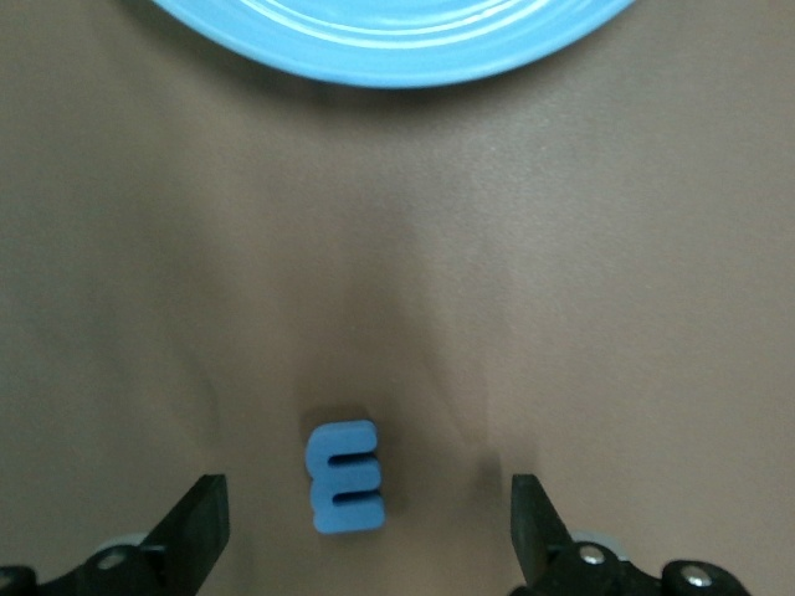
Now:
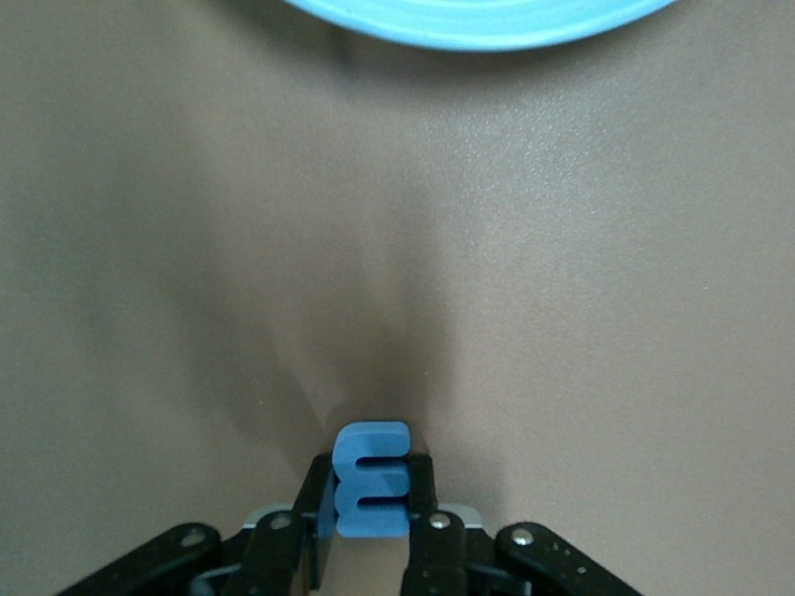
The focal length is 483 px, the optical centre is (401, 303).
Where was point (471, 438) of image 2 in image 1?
[443, 438]
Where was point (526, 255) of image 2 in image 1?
[480, 265]
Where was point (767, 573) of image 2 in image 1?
[729, 548]
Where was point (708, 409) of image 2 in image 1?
[662, 398]
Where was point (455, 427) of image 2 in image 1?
[427, 428]
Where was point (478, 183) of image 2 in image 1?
[432, 202]
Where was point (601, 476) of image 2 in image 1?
[568, 466]
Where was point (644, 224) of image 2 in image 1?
[587, 230]
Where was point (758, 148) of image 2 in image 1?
[685, 155]
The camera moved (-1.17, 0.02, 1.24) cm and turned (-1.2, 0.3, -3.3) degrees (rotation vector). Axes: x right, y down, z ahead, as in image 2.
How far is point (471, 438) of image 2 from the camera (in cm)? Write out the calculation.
Same point in image 1: (443, 438)
Lens distortion: small
With the camera's turn undone = (443, 438) rotated by (1.2, -0.3, 3.3) degrees = (433, 429)
Shift in x = 433 - 471 = -38 px
Pixels from centre = 433 - 401 = 32 px
Depth = (focal length · move right - pixels from centre · move ahead) / shift = (483 · (-1.17) - 32 · 1.24) / (-38) = (-565.11 - 39.68) / (-38) = -604.79 / (-38) = 15.9 cm
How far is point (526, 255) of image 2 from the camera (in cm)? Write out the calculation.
Same point in image 1: (480, 265)
Lens distortion: small
With the camera's turn undone = (480, 265) rotated by (1.2, -0.3, 3.3) degrees = (480, 259)
Shift in x = 480 - 526 = -46 px
Pixels from centre = 480 - 401 = 79 px
Depth = (focal length · move right - pixels from centre · move ahead) / shift = (483 · (-1.17) - 79 · 1.24) / (-46) = (-565.11 - 97.96) / (-46) = -663.07 / (-46) = 14.4 cm
